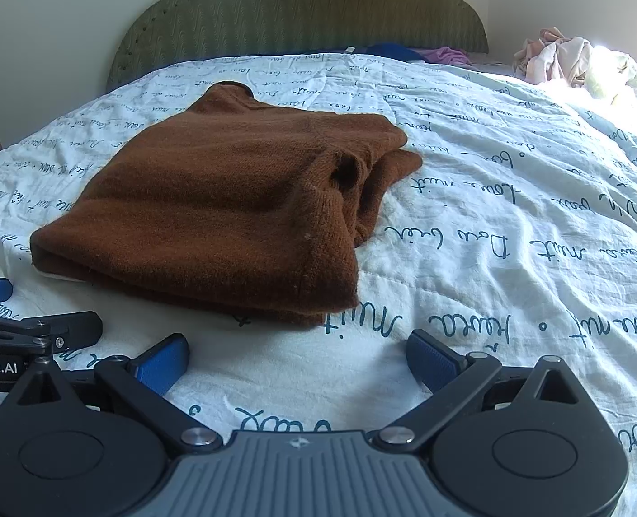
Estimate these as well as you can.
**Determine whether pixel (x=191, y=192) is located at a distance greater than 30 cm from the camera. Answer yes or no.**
No.

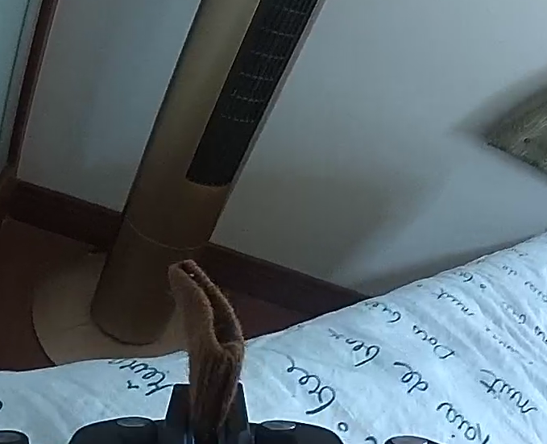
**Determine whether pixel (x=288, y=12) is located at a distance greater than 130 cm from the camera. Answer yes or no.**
No.

